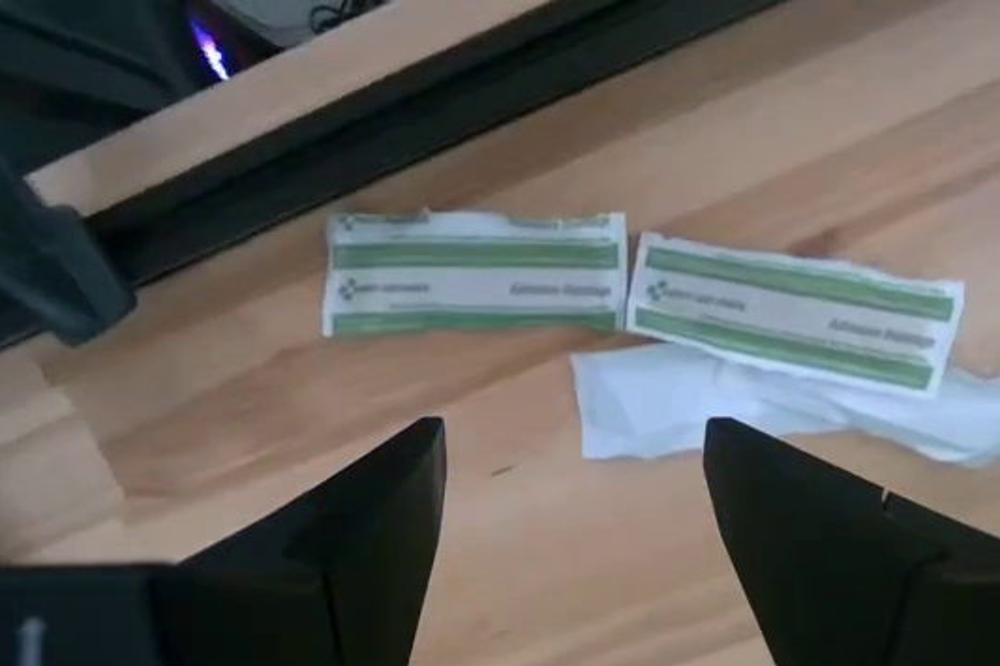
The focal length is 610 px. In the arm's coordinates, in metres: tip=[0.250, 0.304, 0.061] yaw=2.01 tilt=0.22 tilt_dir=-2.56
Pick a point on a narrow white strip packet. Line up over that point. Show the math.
Narrow white strip packet: at (466, 271)
Spot straight below the gripper: (570, 379)
Offset right in the image ≈ -0.029 m
Offset up in the image ≈ 0.031 m
Image right, in the arm's axes = (cos(yaw), sin(yaw)) = (cos(2.01), sin(2.01)) = (-0.425, 0.905)
Image up, in the arm's axes = (-sin(yaw), cos(yaw)) = (-0.905, -0.425)
Move = offset right × image right + offset up × image up = -0.029 × (-0.425, 0.905) + 0.031 × (-0.905, -0.425) = (-0.016, -0.039) m
Goal = tip + move = (0.250, 0.304) + (-0.016, -0.039) = (0.234, 0.265) m
Length of the move = √((-0.016)² + (-0.039)²) = 0.042 m
Lined up to begin with (within 0.02 m)? 0.042 ≥ 0.02, so no
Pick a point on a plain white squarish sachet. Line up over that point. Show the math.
Plain white squarish sachet: at (653, 391)
Spot straight below the gripper: (570, 379)
Offset right in the image ≈ 0.024 m
Offset up in the image ≈ -0.003 m
Image right, in the arm's axes = (cos(yaw), sin(yaw)) = (cos(2.01), sin(2.01)) = (-0.425, 0.905)
Image up, in the arm's axes = (-sin(yaw), cos(yaw)) = (-0.905, -0.425)
Move = offset right × image right + offset up × image up = 0.024 × (-0.425, 0.905) + (-0.003) × (-0.905, -0.425) = (-0.007, 0.023) m
Goal = tip + move = (0.250, 0.304) + (-0.007, 0.023) = (0.243, 0.327) m
Length of the move = √((-0.007)² + 0.023²) = 0.024 m
Lined up to begin with (within 0.02 m)? 0.024 ≥ 0.02, so no
